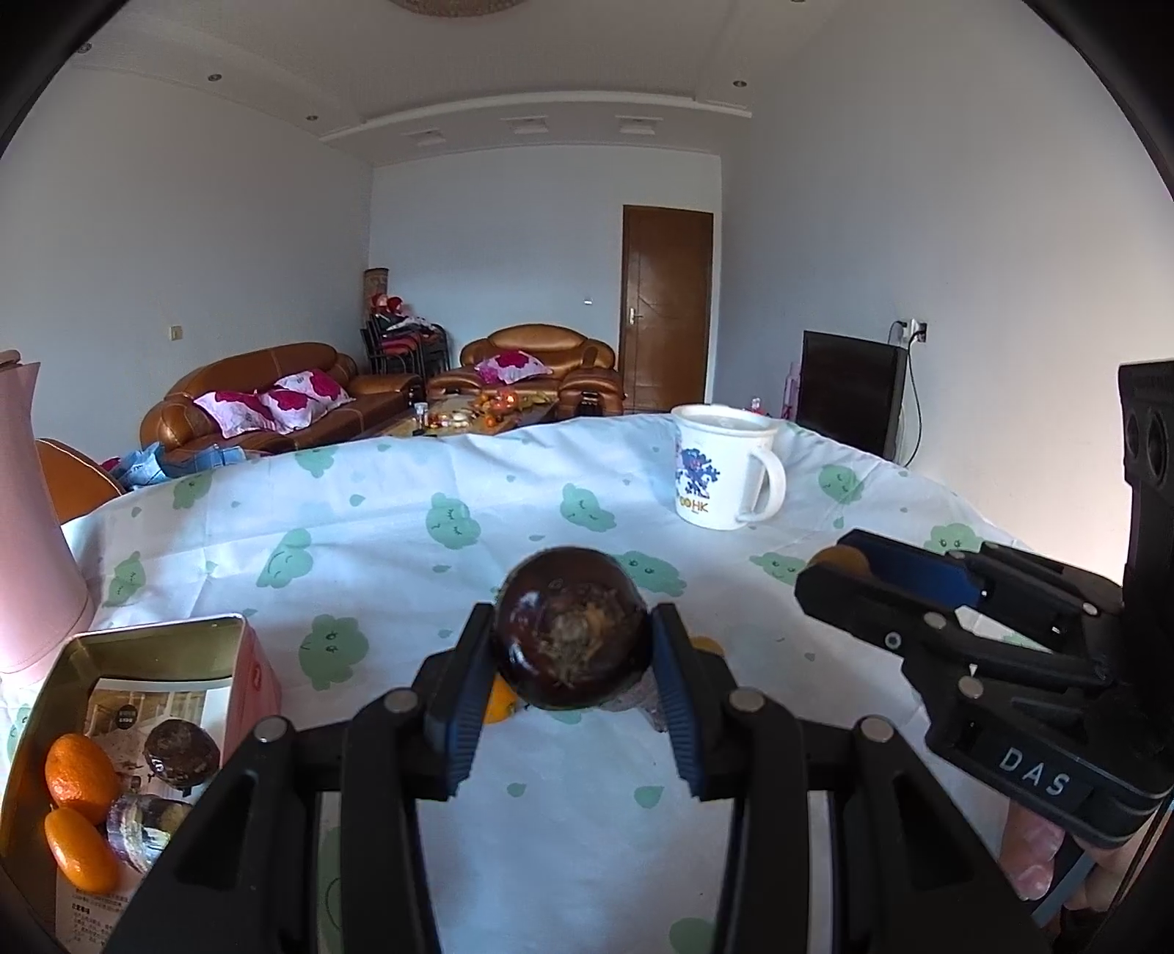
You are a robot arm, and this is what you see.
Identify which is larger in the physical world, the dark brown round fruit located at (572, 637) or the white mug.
white mug
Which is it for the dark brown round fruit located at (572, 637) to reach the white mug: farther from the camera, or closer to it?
farther
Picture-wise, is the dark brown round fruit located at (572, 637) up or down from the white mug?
down
